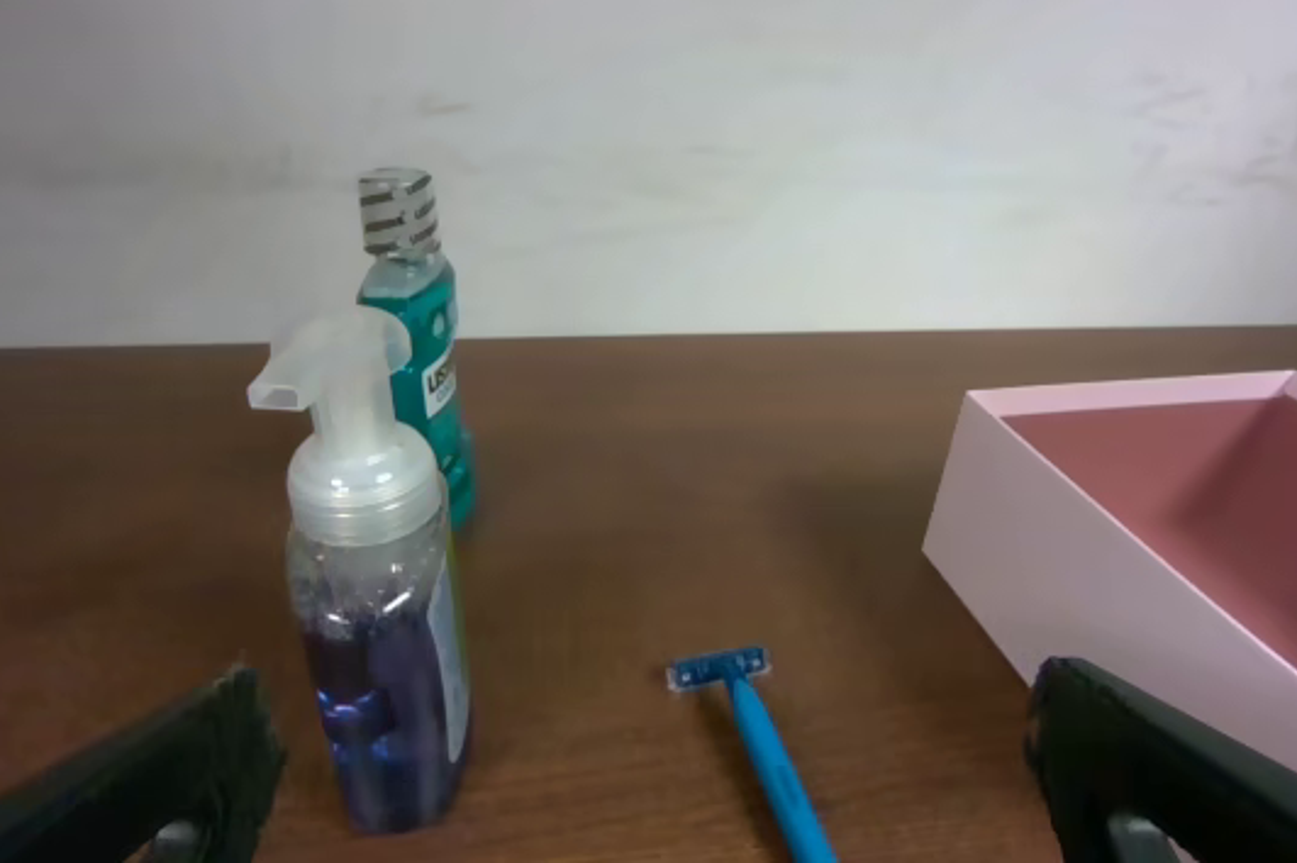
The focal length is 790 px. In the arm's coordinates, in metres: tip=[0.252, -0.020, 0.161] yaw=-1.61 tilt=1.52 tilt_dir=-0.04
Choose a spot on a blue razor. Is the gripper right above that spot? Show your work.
Blue razor: at (727, 666)
Spot straight below the gripper: below the image
Error right in the image ≈ 0.035 m
Error up in the image ≈ 0.165 m
Image right, in the arm's axes = (cos(yaw), sin(yaw)) = (cos(-1.61), sin(-1.61)) = (-0.039, -0.999)
Image up, in the arm's axes = (-sin(yaw), cos(yaw)) = (0.999, -0.039)
Move = error right · image right + error up · image up = 0.035 · (-0.039, -0.999) + 0.165 · (0.999, -0.039) = (0.163, -0.041) m
Target = tip + move = (0.252, -0.020) + (0.163, -0.041) = (0.415, -0.061) m
Length of the move = √(0.163² + (-0.041)²) = 0.168 m
Lined up (within 0.02 m)? 0.168 ≥ 0.02, so no
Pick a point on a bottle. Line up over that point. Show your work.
Bottle: at (371, 557)
Spot straight below the gripper: below the image
Error right in the image ≈ -0.075 m
Error up in the image ≈ 0.103 m
Image right, in the arm's axes = (cos(yaw), sin(yaw)) = (cos(-1.61), sin(-1.61)) = (-0.039, -0.999)
Image up, in the arm's axes = (-sin(yaw), cos(yaw)) = (0.999, -0.039)
Move = error right · image right + error up · image up = -0.075 · (-0.039, -0.999) + 0.103 · (0.999, -0.039) = (0.106, 0.071) m
Target = tip + move = (0.252, -0.020) + (0.106, 0.071) = (0.358, 0.051) m
Length of the move = √(0.106² + 0.071²) = 0.128 m
Lined up before moving (within 0.02 m)? 0.128 ≥ 0.02, so no
